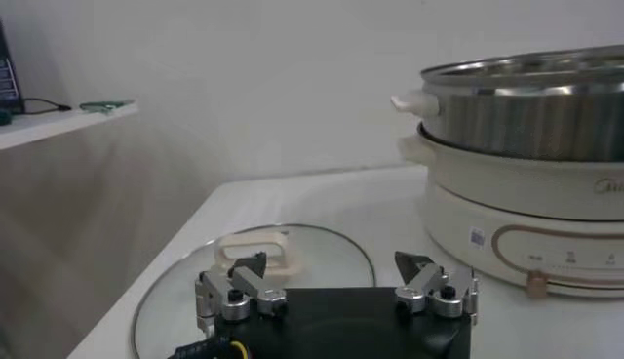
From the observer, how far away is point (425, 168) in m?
0.695

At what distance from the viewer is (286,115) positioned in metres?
0.703

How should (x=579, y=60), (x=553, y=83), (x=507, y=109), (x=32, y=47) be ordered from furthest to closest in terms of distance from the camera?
(x=32, y=47)
(x=579, y=60)
(x=507, y=109)
(x=553, y=83)

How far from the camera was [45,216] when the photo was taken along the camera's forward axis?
0.838 metres

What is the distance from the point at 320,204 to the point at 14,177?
80.2 centimetres

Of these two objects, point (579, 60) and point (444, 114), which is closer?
point (444, 114)

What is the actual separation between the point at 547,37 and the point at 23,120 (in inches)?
37.11

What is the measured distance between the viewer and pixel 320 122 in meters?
0.704

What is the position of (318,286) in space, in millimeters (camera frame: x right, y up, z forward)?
(4, -123, 382)

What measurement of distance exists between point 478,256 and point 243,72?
0.559 meters

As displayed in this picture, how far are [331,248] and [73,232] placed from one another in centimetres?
78.5

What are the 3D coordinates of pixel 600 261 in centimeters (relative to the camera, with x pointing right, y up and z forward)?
(25.6, -7.1, 28.5)

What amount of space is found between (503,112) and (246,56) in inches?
20.89

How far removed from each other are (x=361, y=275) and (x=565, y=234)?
0.689 ft

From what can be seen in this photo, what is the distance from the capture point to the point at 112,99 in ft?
2.349

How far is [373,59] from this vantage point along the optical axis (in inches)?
25.48

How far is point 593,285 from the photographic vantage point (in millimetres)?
294

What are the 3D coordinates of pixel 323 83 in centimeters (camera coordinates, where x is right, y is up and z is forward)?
(1.7, 20.8, 67.2)

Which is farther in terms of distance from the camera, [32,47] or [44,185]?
[44,185]

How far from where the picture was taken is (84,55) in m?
0.684

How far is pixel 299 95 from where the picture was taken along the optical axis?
68.5 cm

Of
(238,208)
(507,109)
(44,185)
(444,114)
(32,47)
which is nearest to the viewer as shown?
(507,109)

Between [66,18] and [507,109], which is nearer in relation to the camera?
[507,109]
